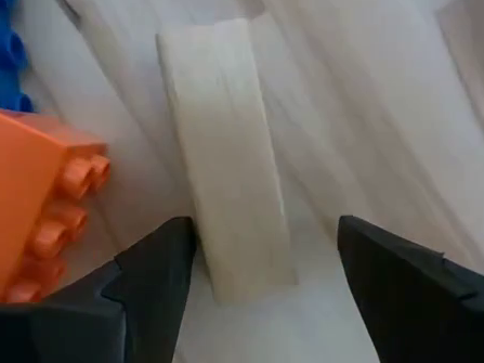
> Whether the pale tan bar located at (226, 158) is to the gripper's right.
No
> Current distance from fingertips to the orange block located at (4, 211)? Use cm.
7.0 cm in a straight line.
